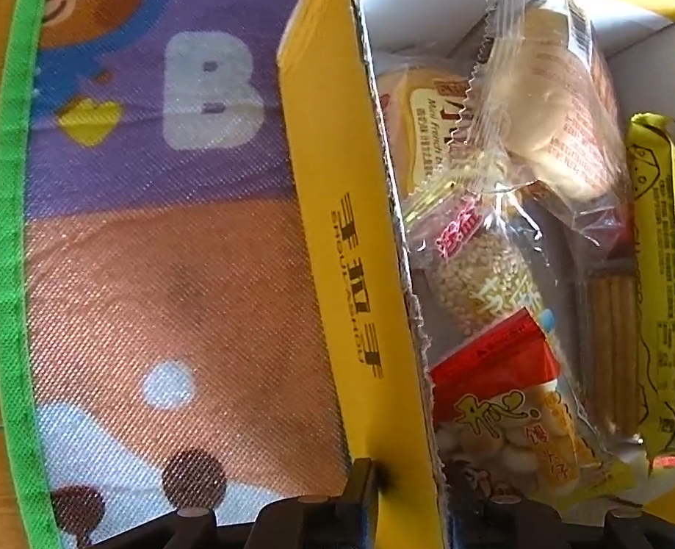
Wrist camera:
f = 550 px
### how far the point at (574, 449) from the point at (179, 35)
I need it in cm.
19.8 centimetres

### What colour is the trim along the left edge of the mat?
The trim along the left edge of the mat is bright green.

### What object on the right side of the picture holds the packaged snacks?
A cardboard box

### The sesame snack @ (476, 276): more than 40 centimetres from the lens or not?
no

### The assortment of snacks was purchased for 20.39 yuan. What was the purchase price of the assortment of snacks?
The assortment of snacks cost 20.39 yuan.

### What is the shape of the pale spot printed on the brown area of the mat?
Round

